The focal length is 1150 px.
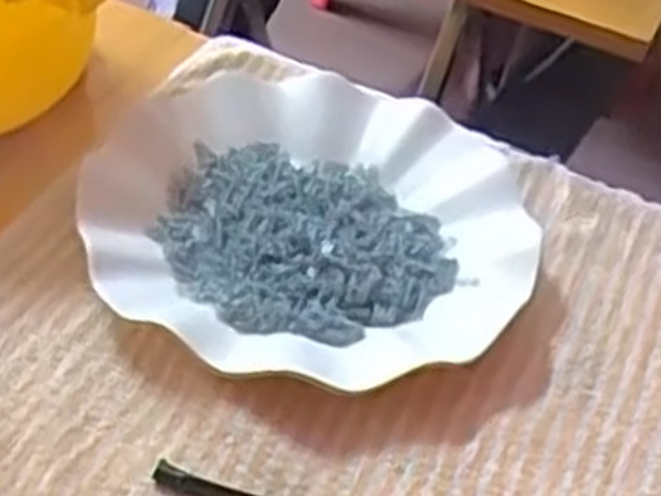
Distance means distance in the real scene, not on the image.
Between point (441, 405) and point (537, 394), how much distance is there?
0.038m

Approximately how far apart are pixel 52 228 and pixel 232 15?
823 millimetres

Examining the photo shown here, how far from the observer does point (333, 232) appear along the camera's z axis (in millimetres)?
467

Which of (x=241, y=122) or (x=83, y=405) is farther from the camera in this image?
(x=241, y=122)

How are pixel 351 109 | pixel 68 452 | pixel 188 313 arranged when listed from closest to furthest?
pixel 68 452 → pixel 188 313 → pixel 351 109

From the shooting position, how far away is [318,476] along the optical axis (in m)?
0.396

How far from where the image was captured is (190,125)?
51.0 centimetres

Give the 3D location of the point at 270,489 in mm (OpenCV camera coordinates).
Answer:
(-20, 81, 388)

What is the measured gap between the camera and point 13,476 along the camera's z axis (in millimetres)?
381

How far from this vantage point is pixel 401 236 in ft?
1.571

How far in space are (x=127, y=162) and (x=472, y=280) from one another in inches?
5.91

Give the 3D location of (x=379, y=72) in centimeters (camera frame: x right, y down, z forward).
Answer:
(7.1, -25.6, 167.9)

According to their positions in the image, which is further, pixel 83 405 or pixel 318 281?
pixel 318 281

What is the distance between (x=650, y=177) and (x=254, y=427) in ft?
3.561

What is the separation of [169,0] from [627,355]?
83.3cm

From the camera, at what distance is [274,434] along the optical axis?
0.403m

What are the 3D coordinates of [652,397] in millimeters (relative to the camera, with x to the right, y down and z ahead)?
(123, 57, 445)

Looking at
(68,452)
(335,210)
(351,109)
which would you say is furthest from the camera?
(351,109)

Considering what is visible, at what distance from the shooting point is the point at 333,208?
48.2 centimetres

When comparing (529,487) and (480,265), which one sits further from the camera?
(480,265)

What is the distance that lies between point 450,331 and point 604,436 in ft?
0.221

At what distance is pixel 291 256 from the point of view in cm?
45.4

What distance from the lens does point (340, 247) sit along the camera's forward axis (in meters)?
0.459
